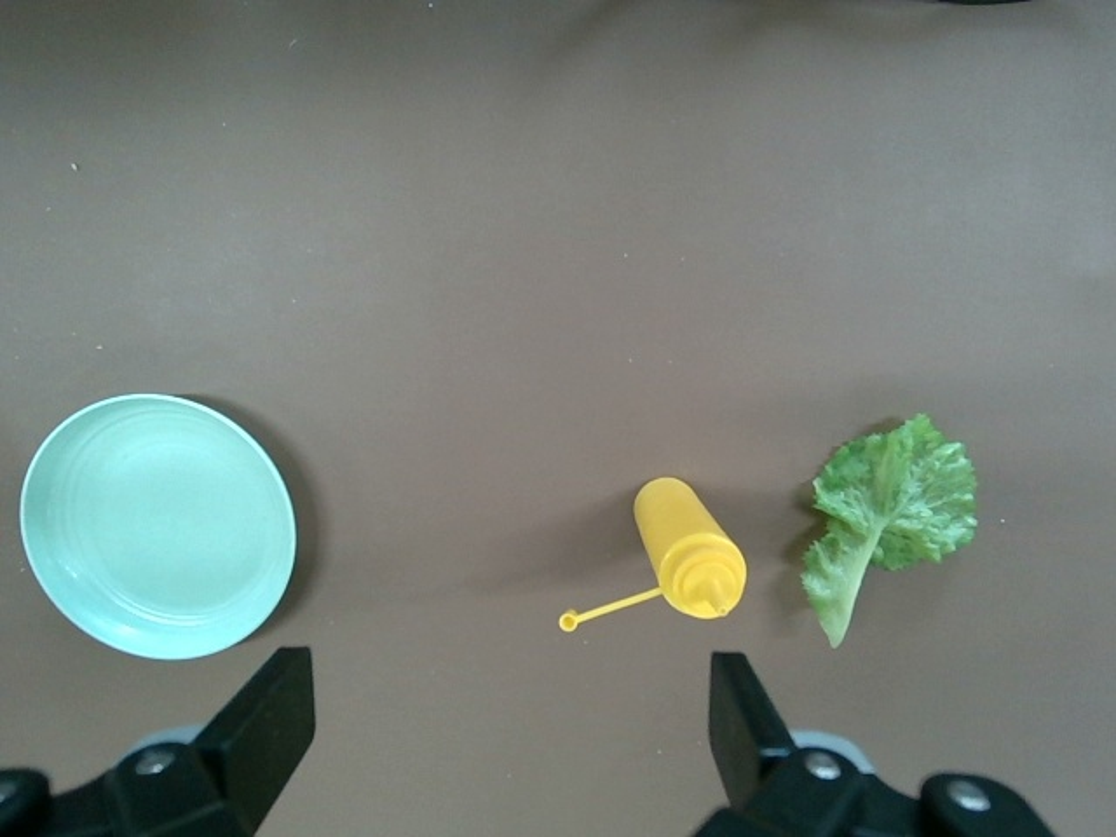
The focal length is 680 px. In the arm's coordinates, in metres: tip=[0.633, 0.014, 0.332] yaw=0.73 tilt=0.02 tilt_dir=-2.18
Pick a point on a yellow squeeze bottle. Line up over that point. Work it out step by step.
Yellow squeeze bottle: pixel (700, 565)
Going straight down, the gripper lands at: (553, 447)
Error right in the picture ≈ 0.081 m
Error up in the picture ≈ -0.042 m
Picture right, in the arm's axes = (cos(yaw), sin(yaw)) = (cos(0.73), sin(0.73)) = (0.745, 0.667)
Picture up, in the arm's axes = (-sin(yaw), cos(yaw)) = (-0.667, 0.745)
Move = error right × picture right + error up × picture up = 0.081 × (0.745, 0.667) + (-0.042) × (-0.667, 0.745) = (0.088, 0.023) m
Goal = tip + move = (0.633, 0.014) + (0.088, 0.023) = (0.721, 0.037) m
Length of the move = √(0.088² + 0.023²) = 0.091 m
Lined up before the move (within 0.02 m)? 0.091 ≥ 0.02, so no
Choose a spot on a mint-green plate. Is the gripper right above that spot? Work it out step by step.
Mint-green plate: pixel (157, 515)
Going straight down, the gripper lands at: (553, 447)
Error right in the picture ≈ -0.298 m
Error up in the picture ≈ -0.048 m
Picture right, in the arm's axes = (cos(yaw), sin(yaw)) = (cos(0.73), sin(0.73)) = (0.745, 0.667)
Picture up, in the arm's axes = (-sin(yaw), cos(yaw)) = (-0.667, 0.745)
Move = error right × picture right + error up × picture up = -0.298 × (0.745, 0.667) + (-0.048) × (-0.667, 0.745) = (-0.190, -0.235) m
Goal = tip + move = (0.633, 0.014) + (-0.190, -0.235) = (0.443, -0.221) m
Length of the move = √((-0.190)² + (-0.235)²) = 0.302 m
Lined up (within 0.02 m)? 0.302 ≥ 0.02, so no
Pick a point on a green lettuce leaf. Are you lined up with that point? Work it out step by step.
Green lettuce leaf: pixel (897, 492)
Going straight down, the gripper lands at: (553, 447)
Error right in the picture ≈ 0.248 m
Error up in the picture ≈ -0.033 m
Picture right, in the arm's axes = (cos(yaw), sin(yaw)) = (cos(0.73), sin(0.73)) = (0.745, 0.667)
Picture up, in the arm's axes = (-sin(yaw), cos(yaw)) = (-0.667, 0.745)
Move = error right × picture right + error up × picture up = 0.248 × (0.745, 0.667) + (-0.033) × (-0.667, 0.745) = (0.207, 0.141) m
Goal = tip + move = (0.633, 0.014) + (0.207, 0.141) = (0.840, 0.155) m
Length of the move = √(0.207² + 0.141²) = 0.250 m
Lined up (within 0.02 m)? 0.250 ≥ 0.02, so no
